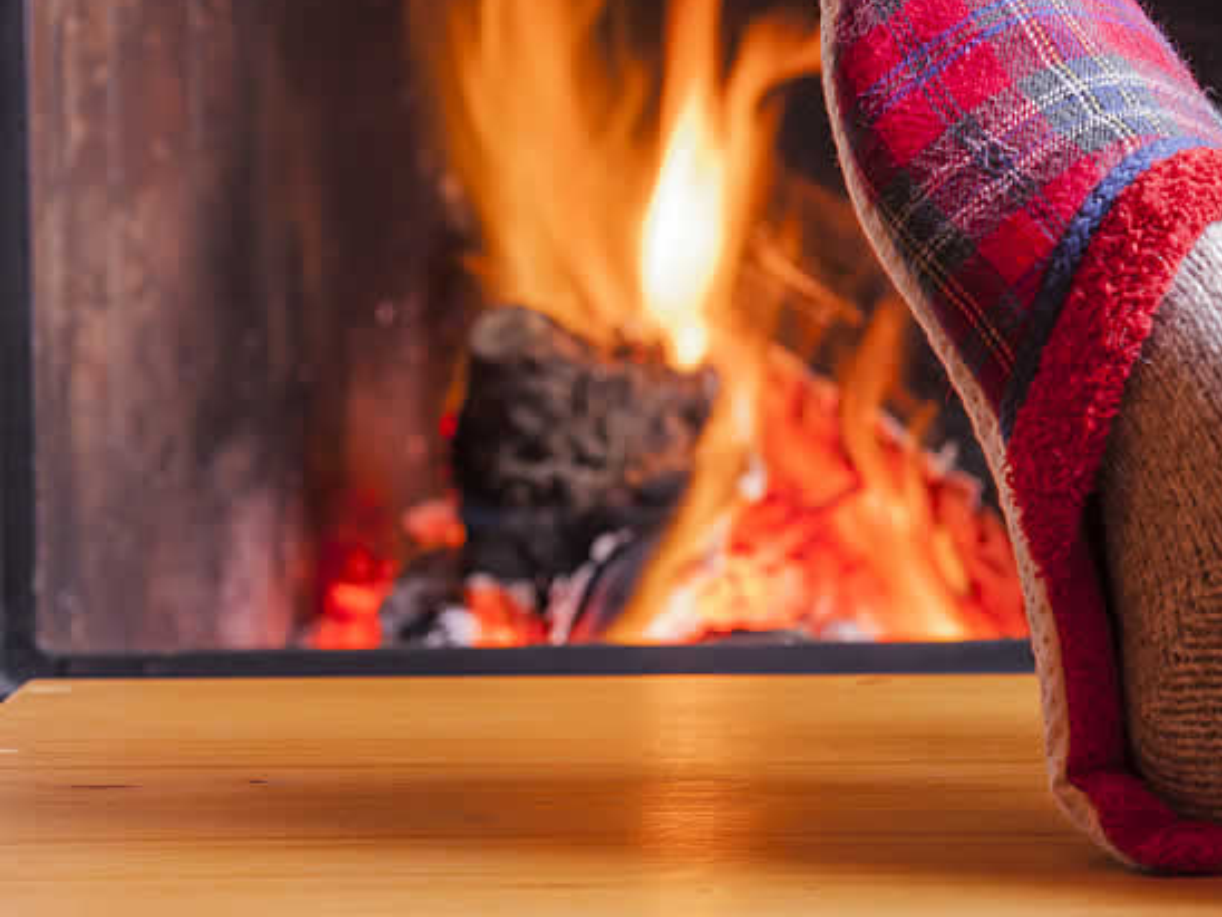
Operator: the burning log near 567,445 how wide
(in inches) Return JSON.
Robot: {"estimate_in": 4.1}
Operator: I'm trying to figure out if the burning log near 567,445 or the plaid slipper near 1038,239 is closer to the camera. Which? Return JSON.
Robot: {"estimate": "plaid slipper"}
